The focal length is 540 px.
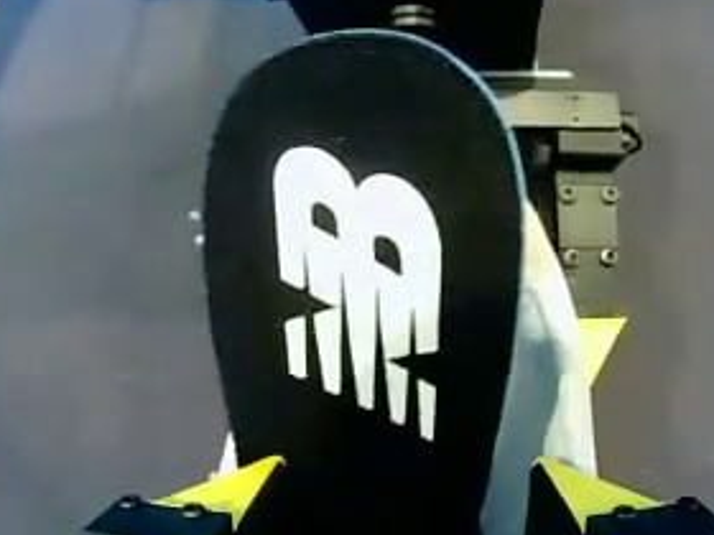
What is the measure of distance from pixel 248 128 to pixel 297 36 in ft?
0.613

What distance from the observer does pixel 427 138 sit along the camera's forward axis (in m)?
0.089

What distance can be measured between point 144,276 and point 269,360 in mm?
161

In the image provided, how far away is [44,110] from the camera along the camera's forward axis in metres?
0.297

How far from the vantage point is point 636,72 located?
0.212 m

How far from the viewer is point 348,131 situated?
0.093 meters

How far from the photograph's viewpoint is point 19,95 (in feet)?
1.019

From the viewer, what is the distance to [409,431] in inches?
4.02

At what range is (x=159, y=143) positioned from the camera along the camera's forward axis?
0.262m

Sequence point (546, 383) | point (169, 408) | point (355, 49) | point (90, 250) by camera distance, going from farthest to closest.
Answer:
point (90, 250) > point (169, 408) > point (546, 383) > point (355, 49)

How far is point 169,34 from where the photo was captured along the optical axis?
28.4cm

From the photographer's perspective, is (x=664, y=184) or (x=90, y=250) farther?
(x=90, y=250)

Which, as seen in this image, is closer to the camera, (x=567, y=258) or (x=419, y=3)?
(x=419, y=3)

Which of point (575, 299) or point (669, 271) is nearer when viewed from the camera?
point (575, 299)

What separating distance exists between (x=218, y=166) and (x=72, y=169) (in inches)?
8.83

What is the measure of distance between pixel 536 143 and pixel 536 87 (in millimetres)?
18

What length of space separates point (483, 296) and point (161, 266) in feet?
0.620

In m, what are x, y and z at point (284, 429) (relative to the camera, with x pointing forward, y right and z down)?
(0.110, -0.016, 0.034)

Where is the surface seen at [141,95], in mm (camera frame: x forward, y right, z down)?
(276, -123, -96)

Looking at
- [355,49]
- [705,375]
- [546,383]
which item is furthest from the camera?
[705,375]

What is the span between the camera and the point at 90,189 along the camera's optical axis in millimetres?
267

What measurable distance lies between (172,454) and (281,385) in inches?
5.62

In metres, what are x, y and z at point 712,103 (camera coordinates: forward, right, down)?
(0.200, 0.162, -0.077)
